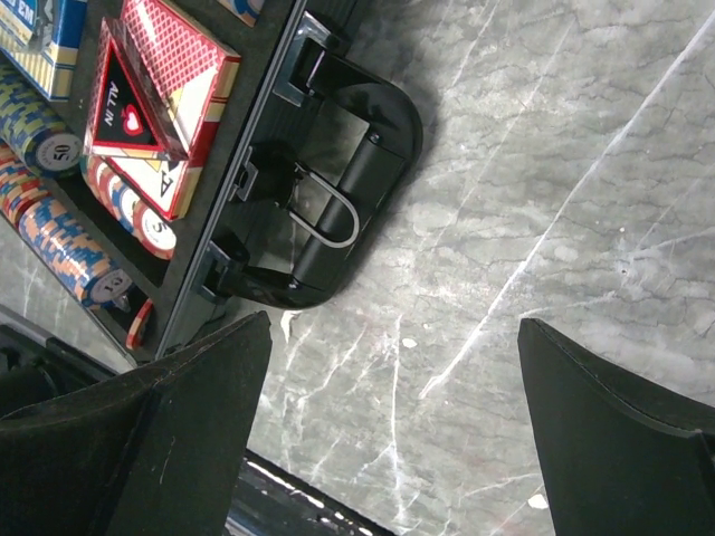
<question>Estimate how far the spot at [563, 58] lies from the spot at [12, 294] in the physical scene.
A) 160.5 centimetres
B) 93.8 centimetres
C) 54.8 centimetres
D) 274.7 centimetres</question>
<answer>C</answer>
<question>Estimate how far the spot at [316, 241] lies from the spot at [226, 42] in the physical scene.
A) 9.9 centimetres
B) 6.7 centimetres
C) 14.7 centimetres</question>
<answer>A</answer>
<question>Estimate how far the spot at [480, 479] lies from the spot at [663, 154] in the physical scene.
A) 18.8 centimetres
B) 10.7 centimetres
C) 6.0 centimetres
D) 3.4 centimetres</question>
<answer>A</answer>
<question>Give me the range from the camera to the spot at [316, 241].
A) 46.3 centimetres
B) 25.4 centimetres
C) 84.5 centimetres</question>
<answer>B</answer>
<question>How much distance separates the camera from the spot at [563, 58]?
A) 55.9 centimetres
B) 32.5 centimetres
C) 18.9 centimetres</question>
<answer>C</answer>
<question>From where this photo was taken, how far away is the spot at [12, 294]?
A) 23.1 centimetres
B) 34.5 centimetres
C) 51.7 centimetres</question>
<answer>C</answer>
